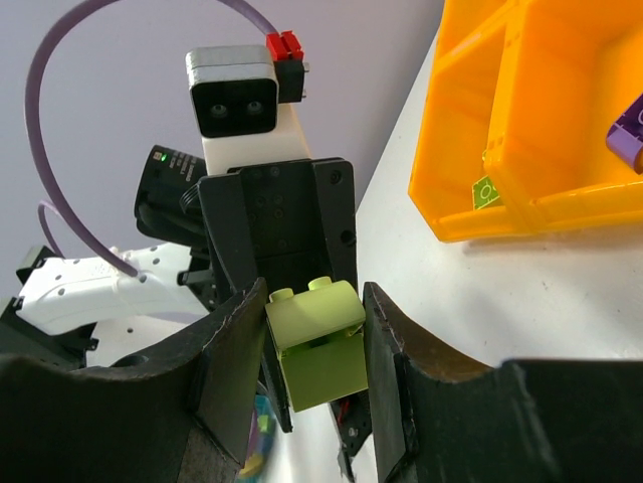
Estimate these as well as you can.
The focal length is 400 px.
Would carrying the purple lego at pixel 626,133 to the yellow-green lego at pixel 315,324 move it farther from the camera or closer to the camera?
Answer: Closer
Across the image, toward the purple lego at pixel 626,133, which way does the yellow-green lego at pixel 315,324 need to go? Left or right?
Answer: Right
